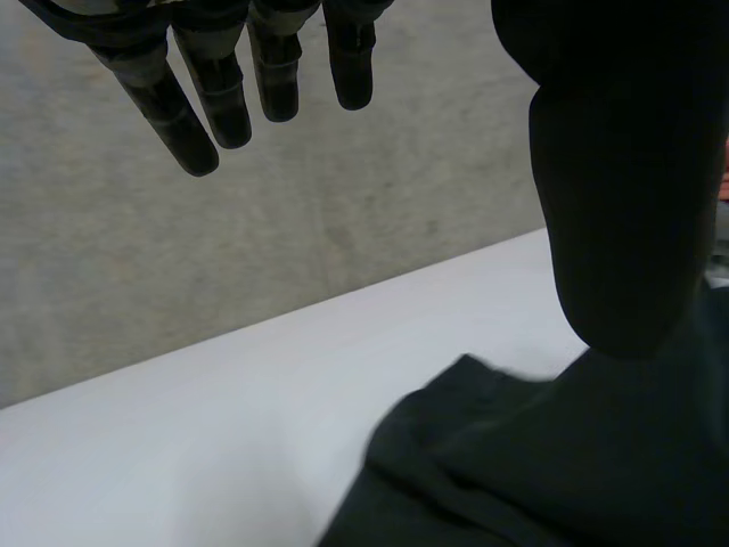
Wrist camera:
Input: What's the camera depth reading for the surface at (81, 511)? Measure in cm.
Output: 42.0
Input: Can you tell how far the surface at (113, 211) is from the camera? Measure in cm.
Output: 62.9
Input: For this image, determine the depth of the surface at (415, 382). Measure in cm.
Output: 50.3
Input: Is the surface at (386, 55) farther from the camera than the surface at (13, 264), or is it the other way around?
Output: surface at (386, 55)
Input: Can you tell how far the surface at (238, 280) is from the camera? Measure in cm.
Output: 72.2
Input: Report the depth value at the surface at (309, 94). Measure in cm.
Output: 68.5
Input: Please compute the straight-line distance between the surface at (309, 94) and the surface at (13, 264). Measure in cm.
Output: 48.1
